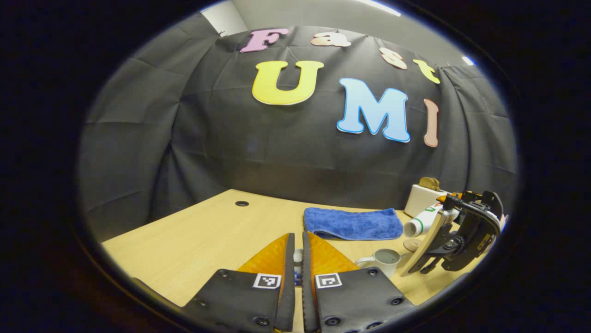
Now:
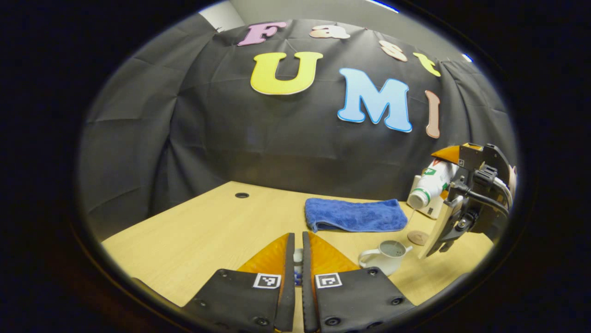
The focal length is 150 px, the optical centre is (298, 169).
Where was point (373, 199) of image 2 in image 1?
[370, 208]
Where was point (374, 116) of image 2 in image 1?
[373, 127]
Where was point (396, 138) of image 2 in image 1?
[394, 149]
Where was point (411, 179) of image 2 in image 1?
[409, 188]
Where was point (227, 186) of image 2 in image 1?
[227, 194]
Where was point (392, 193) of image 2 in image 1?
[389, 202]
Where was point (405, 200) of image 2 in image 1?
[402, 209]
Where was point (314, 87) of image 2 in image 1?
[314, 98]
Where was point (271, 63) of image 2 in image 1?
[272, 72]
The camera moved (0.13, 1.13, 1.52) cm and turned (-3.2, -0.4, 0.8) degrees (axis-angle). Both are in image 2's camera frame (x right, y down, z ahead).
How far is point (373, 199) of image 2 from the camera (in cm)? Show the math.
Match in image 1: (370, 208)
Lens distortion: too large to triangulate
Depth ≈ 69.4 cm
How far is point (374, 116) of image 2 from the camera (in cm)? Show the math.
Match in image 1: (373, 127)
Lens distortion: too large to triangulate
Depth ≈ 60.2 cm
